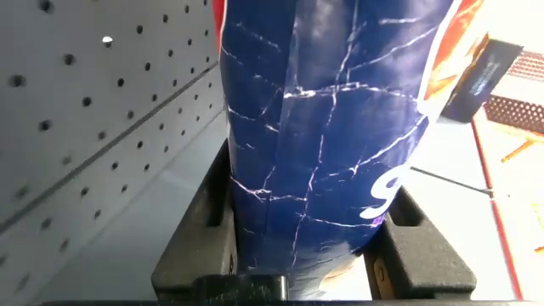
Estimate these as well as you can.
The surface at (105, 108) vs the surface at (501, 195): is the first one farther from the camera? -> No.
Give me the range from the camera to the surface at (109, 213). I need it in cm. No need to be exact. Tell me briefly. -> About 20 cm from the camera.
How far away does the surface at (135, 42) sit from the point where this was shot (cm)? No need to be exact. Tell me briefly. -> Depth: 17 cm.
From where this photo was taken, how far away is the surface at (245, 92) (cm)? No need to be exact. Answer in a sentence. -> I'd say 5 cm.
